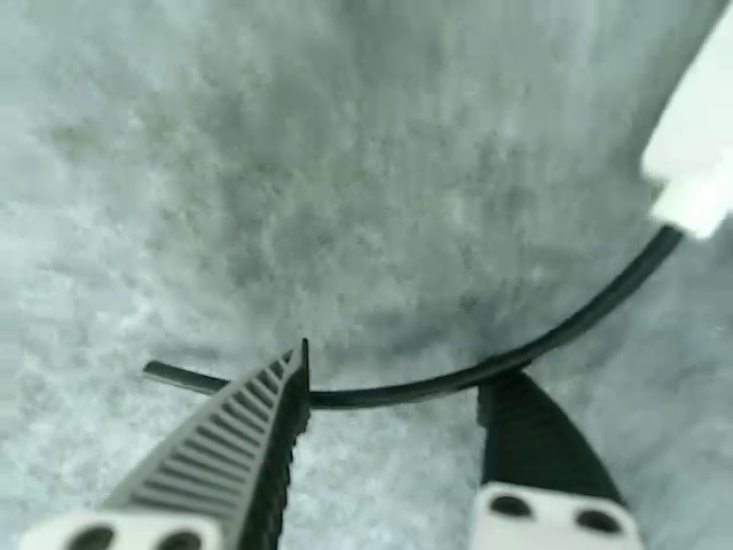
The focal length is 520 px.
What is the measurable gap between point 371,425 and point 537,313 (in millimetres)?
52

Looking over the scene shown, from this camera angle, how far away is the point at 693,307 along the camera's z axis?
12.7 centimetres

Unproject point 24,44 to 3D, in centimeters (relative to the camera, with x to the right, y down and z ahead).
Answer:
(-7.3, -4.9, 11.0)

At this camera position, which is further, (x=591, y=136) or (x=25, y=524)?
(x=25, y=524)

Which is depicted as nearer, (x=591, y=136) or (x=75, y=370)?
(x=591, y=136)

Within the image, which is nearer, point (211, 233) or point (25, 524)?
point (211, 233)

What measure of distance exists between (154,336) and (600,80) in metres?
0.120

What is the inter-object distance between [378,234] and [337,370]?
3.8cm

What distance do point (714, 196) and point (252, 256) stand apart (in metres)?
0.100

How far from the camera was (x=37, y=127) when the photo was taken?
11.6 centimetres

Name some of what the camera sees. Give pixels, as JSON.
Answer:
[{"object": "black cord", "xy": [573, 325]}]

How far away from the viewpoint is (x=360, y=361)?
0.437ft

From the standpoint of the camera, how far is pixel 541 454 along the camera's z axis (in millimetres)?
91

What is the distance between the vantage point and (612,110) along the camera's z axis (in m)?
0.113

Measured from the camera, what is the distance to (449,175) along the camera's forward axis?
11.8 centimetres

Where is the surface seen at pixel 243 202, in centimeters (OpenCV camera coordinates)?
(-2.8, -1.7, 12.0)

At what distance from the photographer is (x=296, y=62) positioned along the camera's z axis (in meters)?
0.111

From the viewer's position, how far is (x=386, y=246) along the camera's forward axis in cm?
12.3
